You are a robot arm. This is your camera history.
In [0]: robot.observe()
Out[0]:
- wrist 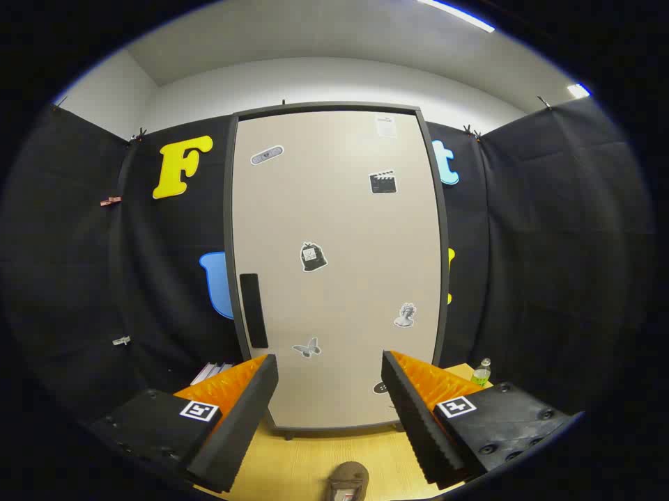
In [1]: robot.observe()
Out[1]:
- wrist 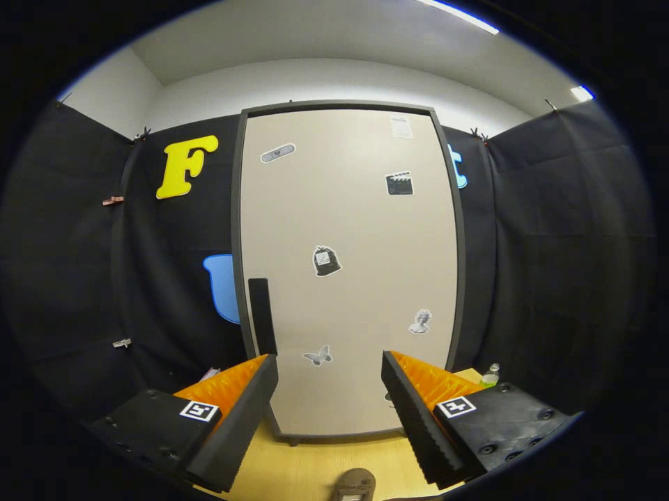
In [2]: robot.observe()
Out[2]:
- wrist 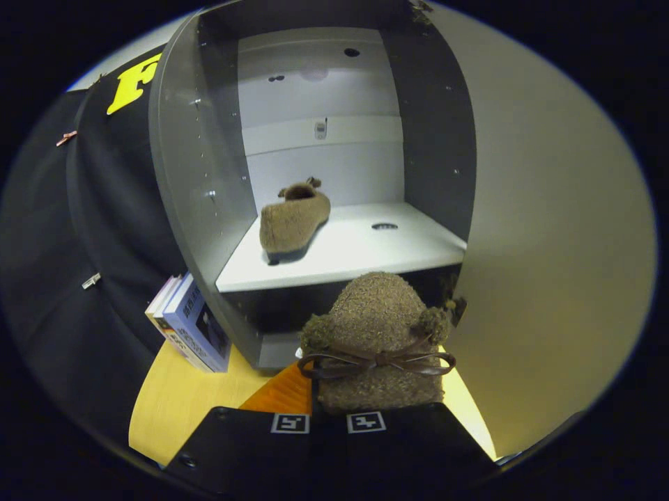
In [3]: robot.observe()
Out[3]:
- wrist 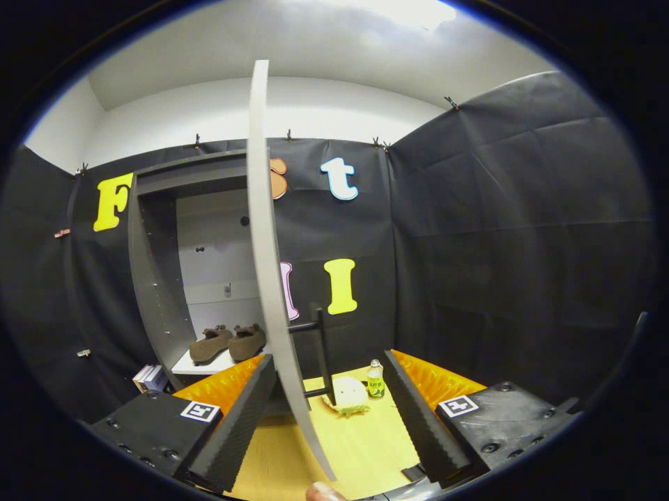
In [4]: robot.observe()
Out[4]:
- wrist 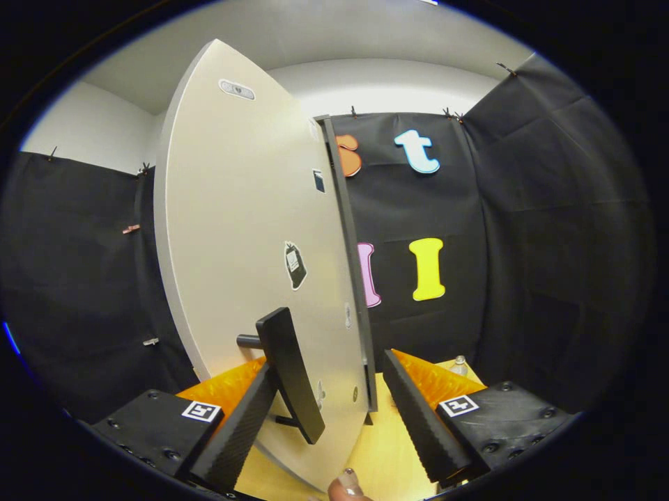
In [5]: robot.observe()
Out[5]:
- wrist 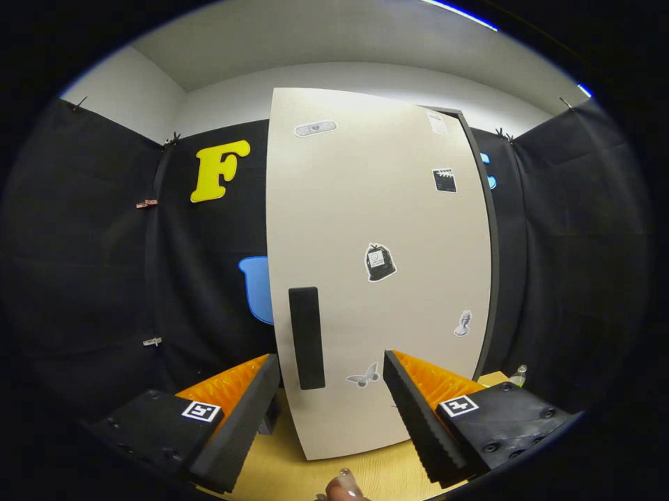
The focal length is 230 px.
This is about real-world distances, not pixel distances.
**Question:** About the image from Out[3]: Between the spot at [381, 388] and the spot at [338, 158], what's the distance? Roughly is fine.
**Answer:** 117 cm

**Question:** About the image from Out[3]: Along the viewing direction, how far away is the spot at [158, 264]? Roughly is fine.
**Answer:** 52 cm

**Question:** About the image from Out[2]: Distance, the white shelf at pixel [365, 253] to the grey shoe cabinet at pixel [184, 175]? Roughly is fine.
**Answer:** 24 cm

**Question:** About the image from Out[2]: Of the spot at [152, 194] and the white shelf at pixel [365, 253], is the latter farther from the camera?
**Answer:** no

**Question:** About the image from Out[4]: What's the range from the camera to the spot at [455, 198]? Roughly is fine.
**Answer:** 89 cm

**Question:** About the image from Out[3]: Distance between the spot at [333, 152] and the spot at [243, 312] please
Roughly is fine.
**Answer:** 93 cm

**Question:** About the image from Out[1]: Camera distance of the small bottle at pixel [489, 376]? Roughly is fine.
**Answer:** 49 cm

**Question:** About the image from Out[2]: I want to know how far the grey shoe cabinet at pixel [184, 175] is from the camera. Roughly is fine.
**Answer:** 19 cm

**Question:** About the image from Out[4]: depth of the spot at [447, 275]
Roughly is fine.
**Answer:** 90 cm

